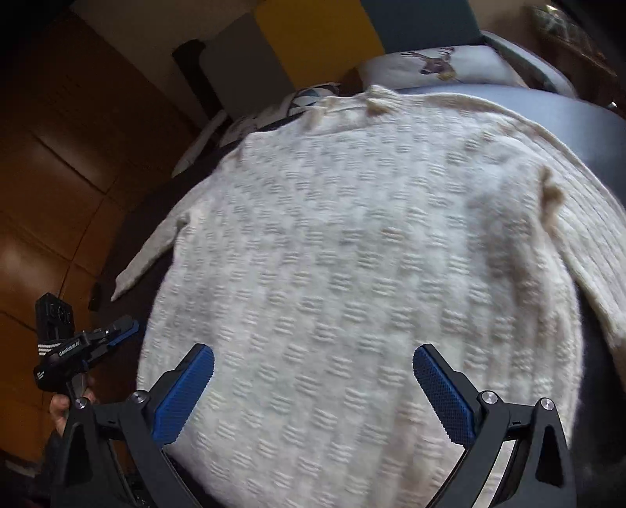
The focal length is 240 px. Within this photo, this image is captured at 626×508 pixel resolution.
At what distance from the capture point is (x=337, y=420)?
151 millimetres

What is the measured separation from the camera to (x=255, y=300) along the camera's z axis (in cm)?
23.4

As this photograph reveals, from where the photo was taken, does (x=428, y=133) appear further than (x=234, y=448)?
Yes

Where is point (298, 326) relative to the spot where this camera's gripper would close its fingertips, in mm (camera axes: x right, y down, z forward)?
(-12, 8, 71)

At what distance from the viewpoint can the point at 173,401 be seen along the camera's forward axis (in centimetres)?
6.7

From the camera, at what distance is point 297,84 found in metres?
0.719

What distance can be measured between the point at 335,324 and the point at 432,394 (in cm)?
10.8

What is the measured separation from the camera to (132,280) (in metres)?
0.414

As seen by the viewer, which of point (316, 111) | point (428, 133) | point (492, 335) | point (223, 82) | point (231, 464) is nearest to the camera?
point (492, 335)

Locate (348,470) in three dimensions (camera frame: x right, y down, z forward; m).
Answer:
(0.026, 0.141, 0.128)

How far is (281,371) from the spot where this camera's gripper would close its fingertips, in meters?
0.078

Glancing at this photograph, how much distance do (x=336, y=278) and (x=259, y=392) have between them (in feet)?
0.393

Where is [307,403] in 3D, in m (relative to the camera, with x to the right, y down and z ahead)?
(-0.003, 0.100, 0.166)

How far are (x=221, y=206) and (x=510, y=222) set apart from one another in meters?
0.358

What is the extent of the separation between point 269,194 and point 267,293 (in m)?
0.140

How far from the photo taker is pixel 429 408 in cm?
12.6

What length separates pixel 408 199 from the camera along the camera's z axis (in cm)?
20.5

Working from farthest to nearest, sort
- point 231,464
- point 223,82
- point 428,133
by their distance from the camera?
point 223,82 > point 428,133 > point 231,464

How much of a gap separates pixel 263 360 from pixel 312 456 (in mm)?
94

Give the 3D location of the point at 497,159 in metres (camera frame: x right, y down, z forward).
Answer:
(0.183, -0.112, 0.165)

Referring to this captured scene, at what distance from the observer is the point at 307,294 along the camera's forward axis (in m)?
0.210

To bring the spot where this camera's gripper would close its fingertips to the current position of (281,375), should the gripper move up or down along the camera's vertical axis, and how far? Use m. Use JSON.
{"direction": "down", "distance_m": 0.048}

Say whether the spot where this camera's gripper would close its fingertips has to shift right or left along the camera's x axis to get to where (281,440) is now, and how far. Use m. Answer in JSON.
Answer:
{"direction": "left", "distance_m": 0.025}

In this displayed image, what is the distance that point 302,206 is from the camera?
262 millimetres

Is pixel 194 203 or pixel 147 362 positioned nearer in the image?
pixel 147 362

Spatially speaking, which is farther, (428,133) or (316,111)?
(316,111)

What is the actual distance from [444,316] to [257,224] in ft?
0.738
